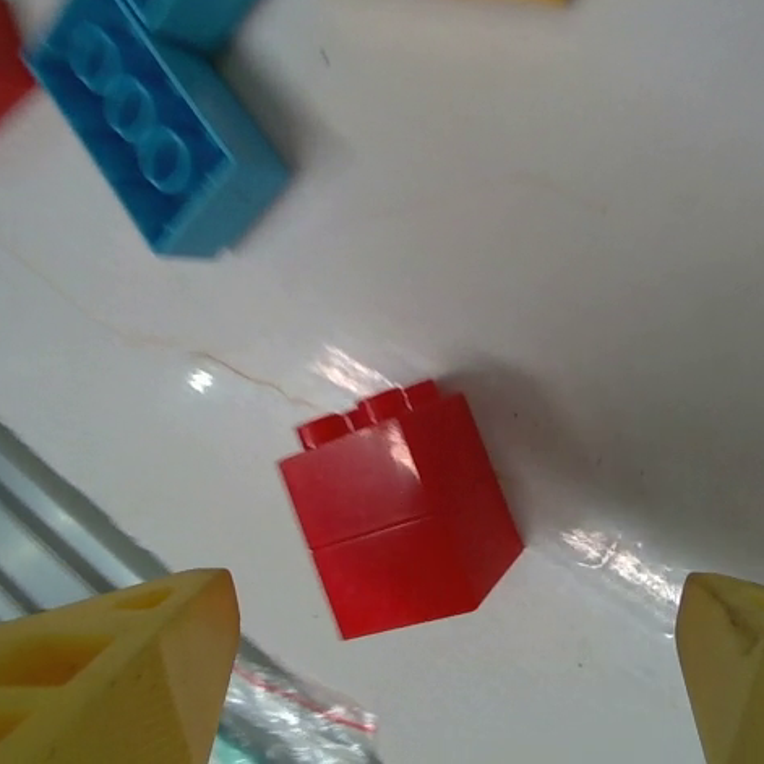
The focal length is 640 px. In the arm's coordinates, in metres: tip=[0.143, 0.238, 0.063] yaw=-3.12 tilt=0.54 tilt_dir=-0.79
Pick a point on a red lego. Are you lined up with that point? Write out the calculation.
Red lego: pixel (399, 505)
Going straight down, the gripper lands at: (544, 510)
Error right in the image ≈ -0.020 m
Error up in the image ≈ 0.007 m
Image right, in the arm's axes = (cos(yaw), sin(yaw)) = (cos(-3.12), sin(-3.12)) = (-1.000, -0.022)
Image up, in the arm's axes = (-sin(yaw), cos(yaw)) = (0.022, -1.000)
Move = error right × image right + error up × image up = -0.020 × (-1.000, -0.022) + 0.007 × (0.022, -1.000) = (0.020, -0.007) m
Goal = tip + move = (0.143, 0.238) + (0.020, -0.007) = (0.163, 0.231) m
Distance to move = √(0.020² + (-0.007)²) = 0.021 m
Lined up (within 0.02 m)? 0.021 ≥ 0.02, so no
